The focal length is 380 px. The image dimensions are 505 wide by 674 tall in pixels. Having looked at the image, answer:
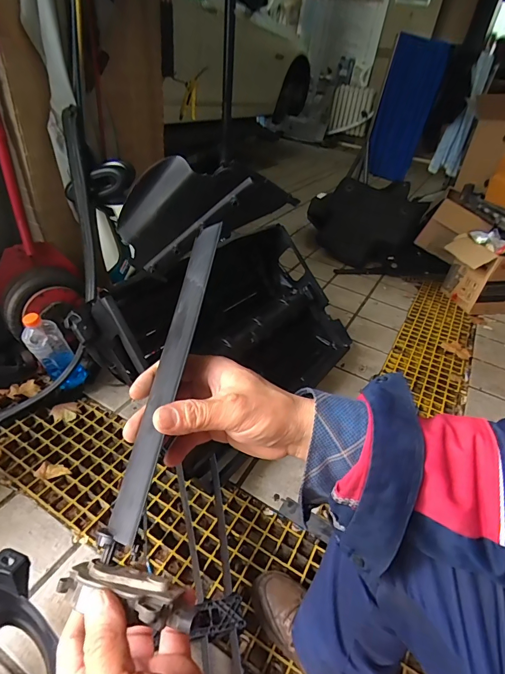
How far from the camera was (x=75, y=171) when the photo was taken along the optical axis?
1109 millimetres

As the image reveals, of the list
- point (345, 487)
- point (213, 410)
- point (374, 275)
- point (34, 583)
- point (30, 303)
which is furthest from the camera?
point (374, 275)

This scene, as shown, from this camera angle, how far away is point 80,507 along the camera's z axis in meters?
0.893

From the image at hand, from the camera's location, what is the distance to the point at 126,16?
1145 mm

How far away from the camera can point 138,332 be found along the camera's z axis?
108.9 cm

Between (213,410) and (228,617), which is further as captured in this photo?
(228,617)

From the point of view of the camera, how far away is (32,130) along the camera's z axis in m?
1.068

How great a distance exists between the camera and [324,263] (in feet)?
7.279

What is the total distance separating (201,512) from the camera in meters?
0.919

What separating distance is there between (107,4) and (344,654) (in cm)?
159.1

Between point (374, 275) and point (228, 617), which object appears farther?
point (374, 275)

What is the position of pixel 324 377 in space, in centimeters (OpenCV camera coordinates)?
(26.2, 14.6, 136.3)

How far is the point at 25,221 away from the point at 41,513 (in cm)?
85.5

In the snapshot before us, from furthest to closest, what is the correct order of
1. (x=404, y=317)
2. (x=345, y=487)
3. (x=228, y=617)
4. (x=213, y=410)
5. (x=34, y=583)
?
(x=404, y=317), (x=34, y=583), (x=228, y=617), (x=345, y=487), (x=213, y=410)

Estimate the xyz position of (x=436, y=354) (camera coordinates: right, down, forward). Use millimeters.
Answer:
(780, 75, 1588)

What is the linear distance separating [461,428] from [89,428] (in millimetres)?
1014

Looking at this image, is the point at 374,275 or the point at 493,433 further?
the point at 374,275

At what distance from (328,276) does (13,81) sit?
5.162 ft

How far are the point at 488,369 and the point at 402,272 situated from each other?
33.05 inches

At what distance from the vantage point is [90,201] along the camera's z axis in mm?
1177

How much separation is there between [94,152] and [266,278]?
690 mm

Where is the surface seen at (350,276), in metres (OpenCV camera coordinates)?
(0.553, -0.341, 2.113)

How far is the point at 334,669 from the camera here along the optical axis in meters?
0.539
